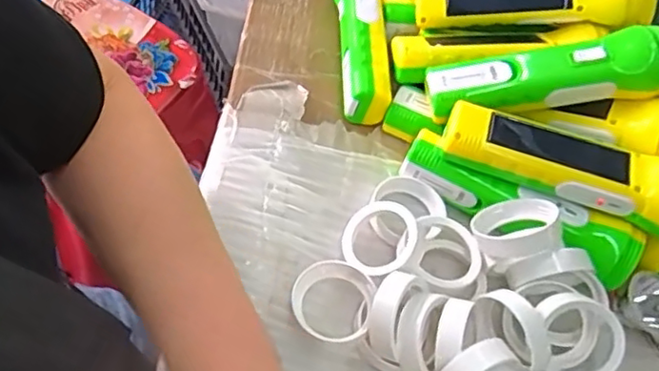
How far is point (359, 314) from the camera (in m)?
0.383
